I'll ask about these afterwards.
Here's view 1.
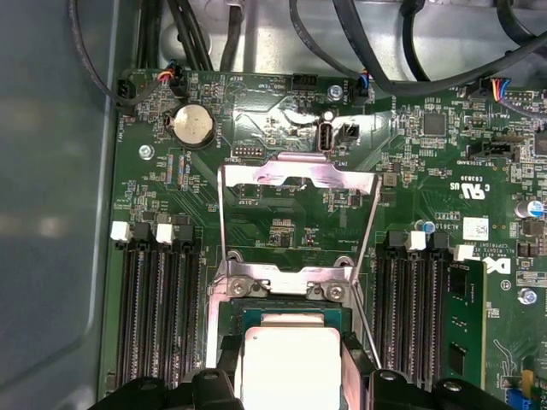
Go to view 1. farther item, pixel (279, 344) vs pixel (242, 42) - Pixel (242, 42)
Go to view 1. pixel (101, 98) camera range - 16 cm
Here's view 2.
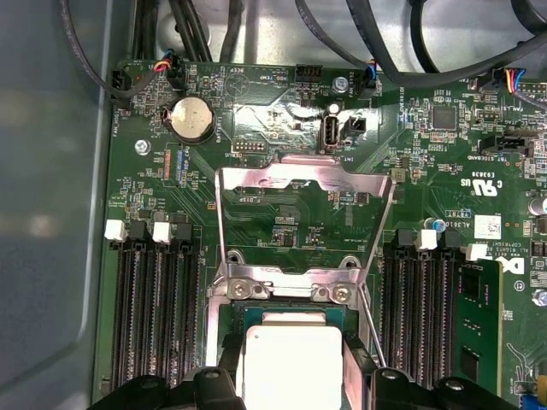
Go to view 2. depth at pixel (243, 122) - 16 cm
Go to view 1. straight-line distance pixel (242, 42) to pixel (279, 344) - 16 cm
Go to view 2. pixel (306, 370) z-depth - 15 cm
